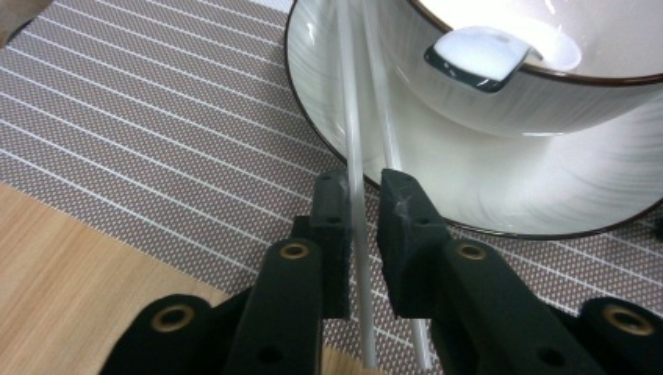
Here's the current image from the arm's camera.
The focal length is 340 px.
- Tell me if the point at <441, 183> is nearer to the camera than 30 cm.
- yes
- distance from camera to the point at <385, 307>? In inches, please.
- Around 5.0 in.
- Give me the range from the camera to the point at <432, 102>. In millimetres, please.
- I'd estimate 127 mm.
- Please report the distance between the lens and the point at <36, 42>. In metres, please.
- The depth is 0.190 m.
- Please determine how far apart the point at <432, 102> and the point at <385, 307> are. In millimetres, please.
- roughly 79 mm
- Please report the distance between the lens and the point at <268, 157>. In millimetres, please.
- Somewhere near 162 mm.
